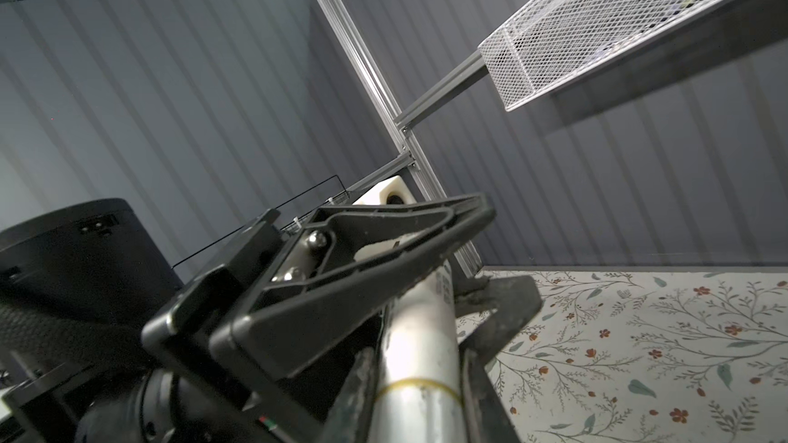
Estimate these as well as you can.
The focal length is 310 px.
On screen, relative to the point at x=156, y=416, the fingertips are higher.
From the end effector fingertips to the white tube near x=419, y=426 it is 3 cm.
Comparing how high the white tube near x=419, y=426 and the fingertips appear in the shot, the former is lower.
